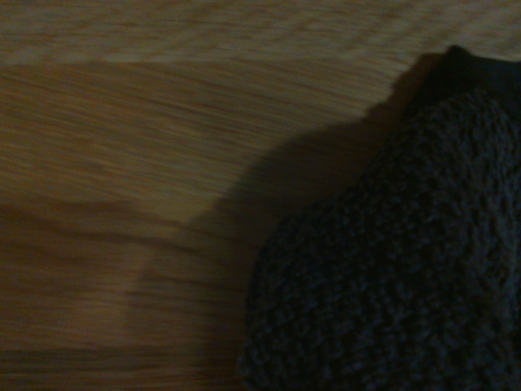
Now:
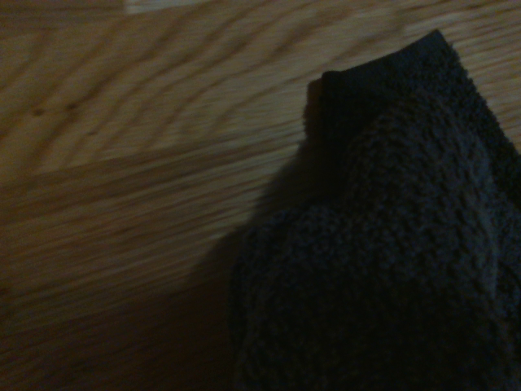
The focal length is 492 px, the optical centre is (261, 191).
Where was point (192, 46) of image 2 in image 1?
out of view
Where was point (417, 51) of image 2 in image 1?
out of view
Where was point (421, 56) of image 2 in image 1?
out of view
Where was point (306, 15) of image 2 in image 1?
out of view
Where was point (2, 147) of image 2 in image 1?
out of view
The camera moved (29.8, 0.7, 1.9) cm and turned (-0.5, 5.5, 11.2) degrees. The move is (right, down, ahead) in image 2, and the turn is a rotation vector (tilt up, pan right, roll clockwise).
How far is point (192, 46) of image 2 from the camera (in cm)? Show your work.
Match in image 1: out of view, so can't triangulate
Depth: about 18.5 cm
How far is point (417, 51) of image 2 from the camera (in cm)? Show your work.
Match in image 1: out of view, so can't triangulate
Depth: about 18.6 cm
